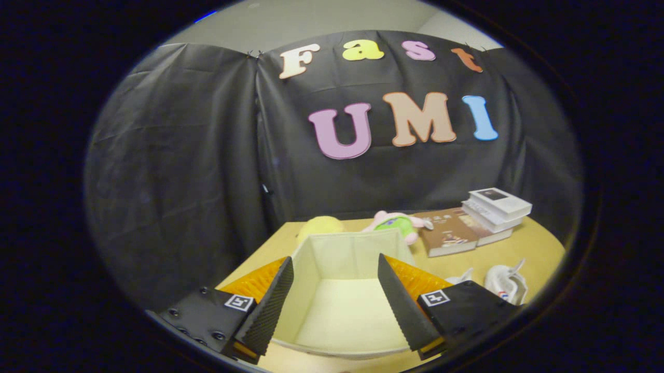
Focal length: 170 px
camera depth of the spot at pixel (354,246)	36 cm
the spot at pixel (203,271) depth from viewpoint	62 cm
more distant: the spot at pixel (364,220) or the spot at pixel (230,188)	the spot at pixel (230,188)
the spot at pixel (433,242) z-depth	43 cm
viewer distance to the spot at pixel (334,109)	84 cm
